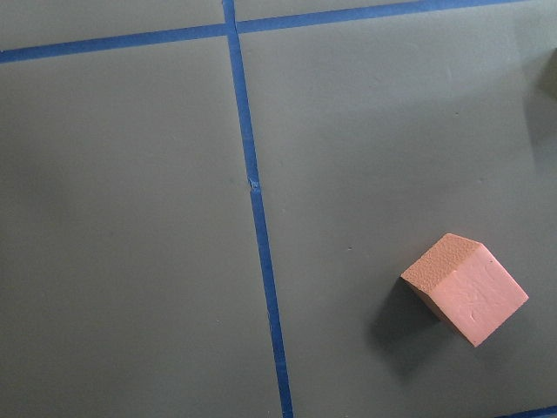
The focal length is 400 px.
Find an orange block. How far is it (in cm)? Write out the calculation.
Position in the image: (466, 288)
Edge pixels: (437, 313), (494, 258)
Size in pixels = √((494 - 437)² + (313 - 258)²) = 79 px
Actual size ≈ 6.2 cm
Distance from the camera = focal length · actual size / size in pixels = 400 · 6.2 / 79 = 31.4 cm
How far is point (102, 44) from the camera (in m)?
0.333
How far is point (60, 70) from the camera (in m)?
0.332
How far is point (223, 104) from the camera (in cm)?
34.5
